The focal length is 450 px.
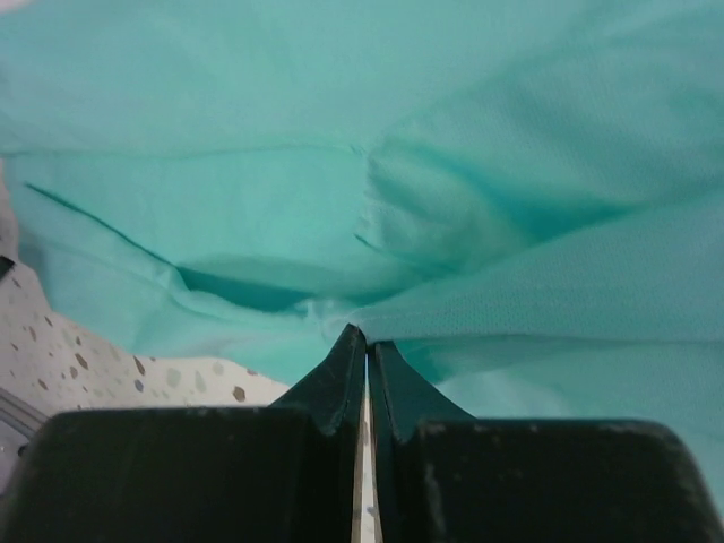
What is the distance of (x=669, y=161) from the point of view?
0.16 m

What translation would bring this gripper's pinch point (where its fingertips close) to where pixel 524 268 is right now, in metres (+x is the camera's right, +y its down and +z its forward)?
(0.058, -0.022, 0.016)

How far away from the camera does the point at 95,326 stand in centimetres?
36.0

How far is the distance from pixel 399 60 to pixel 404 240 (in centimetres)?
7.8

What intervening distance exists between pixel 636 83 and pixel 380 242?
4.55 inches

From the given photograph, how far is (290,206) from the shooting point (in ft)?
0.81

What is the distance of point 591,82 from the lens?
160 mm

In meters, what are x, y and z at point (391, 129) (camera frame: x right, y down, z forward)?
(0.009, -0.067, 0.200)

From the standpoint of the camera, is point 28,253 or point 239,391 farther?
point 28,253

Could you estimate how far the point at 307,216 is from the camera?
0.24m

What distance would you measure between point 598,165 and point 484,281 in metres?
0.06

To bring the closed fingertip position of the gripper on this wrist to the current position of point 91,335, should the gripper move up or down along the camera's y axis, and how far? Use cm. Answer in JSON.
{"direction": "down", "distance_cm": 3.7}

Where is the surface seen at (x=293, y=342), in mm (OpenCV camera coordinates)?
(-47, 38, 268)

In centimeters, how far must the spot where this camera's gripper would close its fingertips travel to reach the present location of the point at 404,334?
1.3

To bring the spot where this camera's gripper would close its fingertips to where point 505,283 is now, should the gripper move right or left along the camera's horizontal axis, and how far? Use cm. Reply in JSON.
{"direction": "right", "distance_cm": 5.1}

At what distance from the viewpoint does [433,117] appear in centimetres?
19.0

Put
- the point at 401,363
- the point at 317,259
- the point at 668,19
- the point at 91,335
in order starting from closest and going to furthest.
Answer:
1. the point at 401,363
2. the point at 668,19
3. the point at 317,259
4. the point at 91,335

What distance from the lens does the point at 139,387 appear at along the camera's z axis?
0.41m

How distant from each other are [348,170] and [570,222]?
105 mm

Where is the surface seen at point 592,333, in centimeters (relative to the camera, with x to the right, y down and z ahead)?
(8.0, 2.0, 15.9)

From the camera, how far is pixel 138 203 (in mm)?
315

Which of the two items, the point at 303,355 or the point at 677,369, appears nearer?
the point at 677,369

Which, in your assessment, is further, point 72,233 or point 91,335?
point 91,335

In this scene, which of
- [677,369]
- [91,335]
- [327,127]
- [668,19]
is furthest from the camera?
[91,335]

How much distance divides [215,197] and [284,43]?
0.10 m

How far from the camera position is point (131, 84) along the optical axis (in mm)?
279

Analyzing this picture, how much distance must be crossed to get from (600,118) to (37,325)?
1.849 ft
